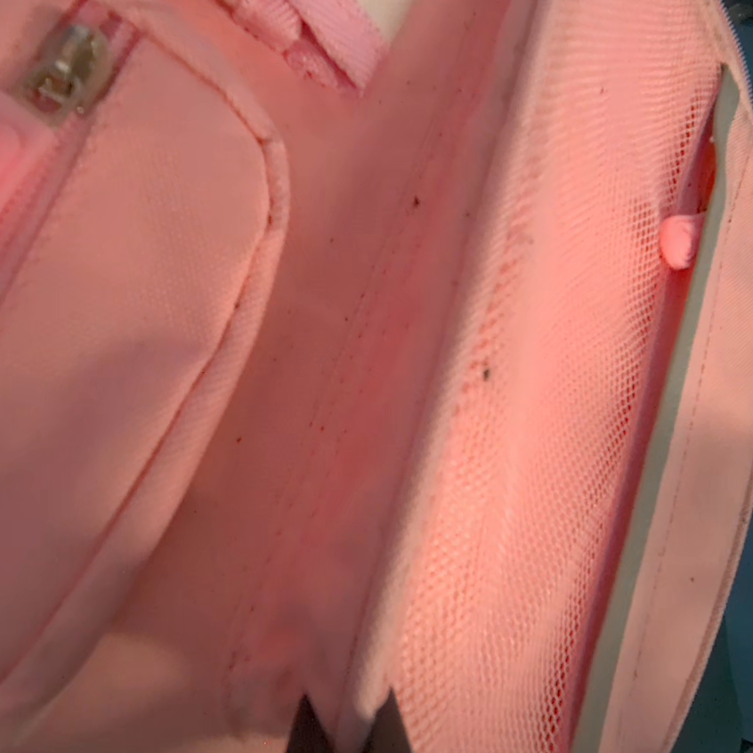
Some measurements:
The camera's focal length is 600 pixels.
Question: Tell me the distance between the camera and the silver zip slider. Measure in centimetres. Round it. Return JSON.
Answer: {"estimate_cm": 8}

